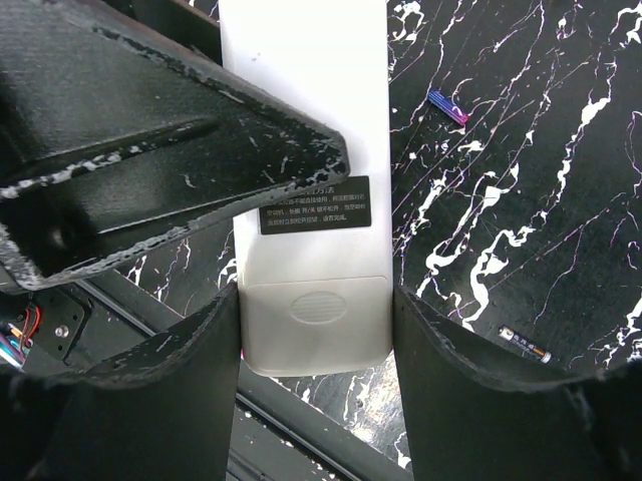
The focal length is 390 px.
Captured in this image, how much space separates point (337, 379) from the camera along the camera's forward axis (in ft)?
1.228

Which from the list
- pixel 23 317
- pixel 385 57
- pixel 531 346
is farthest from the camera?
pixel 23 317

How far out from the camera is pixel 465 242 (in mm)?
353

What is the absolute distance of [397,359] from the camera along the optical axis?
0.131 meters

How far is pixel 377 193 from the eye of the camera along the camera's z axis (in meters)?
0.131

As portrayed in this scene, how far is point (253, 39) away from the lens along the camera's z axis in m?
0.118

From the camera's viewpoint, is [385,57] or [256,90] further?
[385,57]

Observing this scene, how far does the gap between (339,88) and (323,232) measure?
0.151ft

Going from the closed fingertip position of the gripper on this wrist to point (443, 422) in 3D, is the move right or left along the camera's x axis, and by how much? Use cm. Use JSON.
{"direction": "right", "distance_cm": 2.7}

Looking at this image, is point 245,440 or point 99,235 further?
point 245,440

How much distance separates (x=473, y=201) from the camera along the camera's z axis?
354 mm

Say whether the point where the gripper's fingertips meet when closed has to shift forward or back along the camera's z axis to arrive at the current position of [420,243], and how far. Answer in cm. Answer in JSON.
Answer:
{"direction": "forward", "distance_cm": 21.4}

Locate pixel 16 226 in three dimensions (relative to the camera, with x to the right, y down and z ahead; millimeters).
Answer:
(-68, -4, 86)

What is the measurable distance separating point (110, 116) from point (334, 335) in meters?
0.091

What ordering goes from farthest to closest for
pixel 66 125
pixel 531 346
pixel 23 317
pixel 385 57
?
1. pixel 23 317
2. pixel 531 346
3. pixel 385 57
4. pixel 66 125

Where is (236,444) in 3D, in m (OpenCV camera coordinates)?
(-0.090, 0.202, 0.394)

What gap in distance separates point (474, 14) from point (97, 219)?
0.392 metres

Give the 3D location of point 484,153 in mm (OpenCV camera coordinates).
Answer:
(144, -82, 355)

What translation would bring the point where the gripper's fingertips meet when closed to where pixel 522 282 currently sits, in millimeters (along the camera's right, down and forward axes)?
(173, 13, 190)

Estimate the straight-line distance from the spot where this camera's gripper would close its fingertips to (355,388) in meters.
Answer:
0.251

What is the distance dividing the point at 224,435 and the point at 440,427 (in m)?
0.061

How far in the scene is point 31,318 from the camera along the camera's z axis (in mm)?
458

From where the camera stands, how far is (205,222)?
3.98 inches

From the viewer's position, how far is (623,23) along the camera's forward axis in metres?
0.334

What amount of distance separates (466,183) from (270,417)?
29.5 centimetres

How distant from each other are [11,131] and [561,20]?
16.54 inches

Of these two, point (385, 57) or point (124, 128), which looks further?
point (385, 57)
